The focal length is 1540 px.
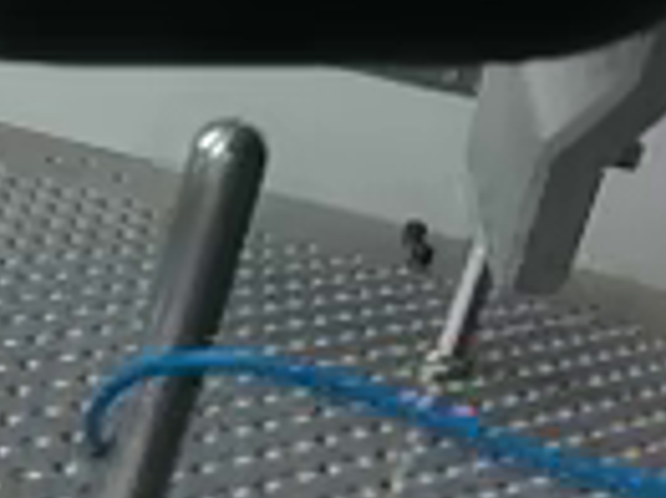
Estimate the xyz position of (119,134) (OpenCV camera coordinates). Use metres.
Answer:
(-0.164, -0.088, 1.181)

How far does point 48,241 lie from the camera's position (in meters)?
0.595

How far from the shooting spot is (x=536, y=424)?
56.9 cm

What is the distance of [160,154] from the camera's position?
1.187 metres

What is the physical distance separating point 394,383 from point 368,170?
64.2cm

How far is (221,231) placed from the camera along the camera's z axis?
0.228m

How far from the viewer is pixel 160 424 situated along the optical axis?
0.790ft

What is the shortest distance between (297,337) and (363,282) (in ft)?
0.264

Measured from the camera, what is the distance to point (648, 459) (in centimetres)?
56.8

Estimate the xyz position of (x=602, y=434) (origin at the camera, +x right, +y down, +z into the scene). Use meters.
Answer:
(0.095, 0.066, 0.576)

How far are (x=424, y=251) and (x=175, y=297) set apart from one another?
472 millimetres

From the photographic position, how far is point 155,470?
24.5 cm

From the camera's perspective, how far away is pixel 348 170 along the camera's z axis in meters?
1.197

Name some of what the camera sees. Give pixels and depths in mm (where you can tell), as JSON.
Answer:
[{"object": "post", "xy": [134, 459], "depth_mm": 244}, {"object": "blue cable", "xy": [643, 480]}]
